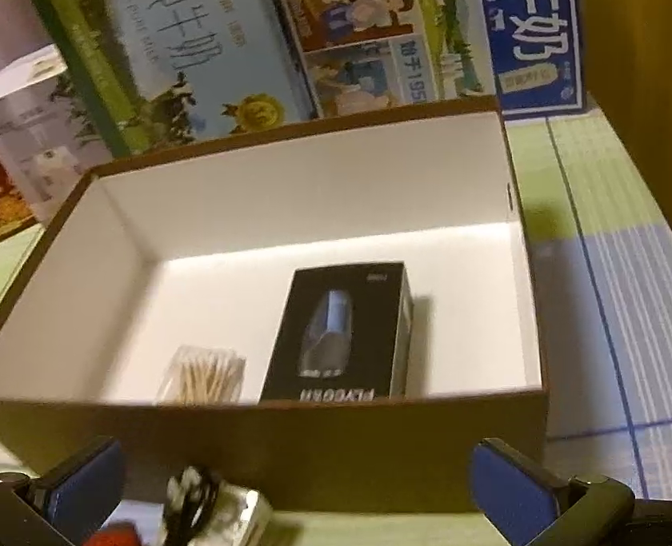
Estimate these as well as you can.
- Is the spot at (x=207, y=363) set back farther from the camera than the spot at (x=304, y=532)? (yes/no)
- yes
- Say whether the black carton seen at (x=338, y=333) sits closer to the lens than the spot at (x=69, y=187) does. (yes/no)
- yes
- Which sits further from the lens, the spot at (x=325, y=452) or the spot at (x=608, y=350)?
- Farther: the spot at (x=608, y=350)
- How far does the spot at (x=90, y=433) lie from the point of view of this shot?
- The spot at (x=90, y=433) sits about 30.3 centimeters away.
